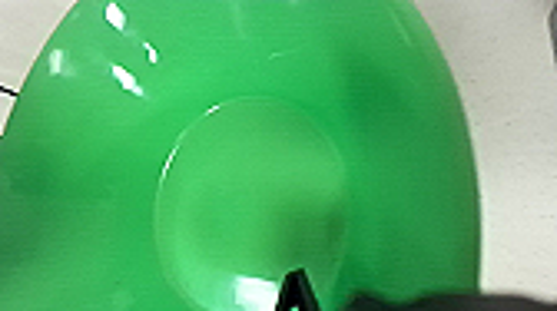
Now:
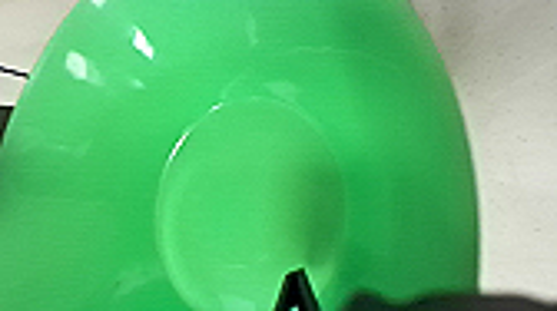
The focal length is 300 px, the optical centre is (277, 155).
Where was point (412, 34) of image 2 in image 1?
moved
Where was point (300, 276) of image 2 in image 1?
on the gripper
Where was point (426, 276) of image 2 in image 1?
on the gripper
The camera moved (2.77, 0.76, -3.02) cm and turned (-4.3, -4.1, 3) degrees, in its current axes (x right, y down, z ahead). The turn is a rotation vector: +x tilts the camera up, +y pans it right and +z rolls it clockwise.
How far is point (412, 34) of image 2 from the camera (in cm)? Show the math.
Same point in image 1: it moved, so can't triangulate
Estimated depth ~ 9.2 cm
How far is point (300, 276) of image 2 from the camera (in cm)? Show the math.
Same point in image 1: it moves with the camera, so can't triangulate
Estimated depth ~ 11.1 cm
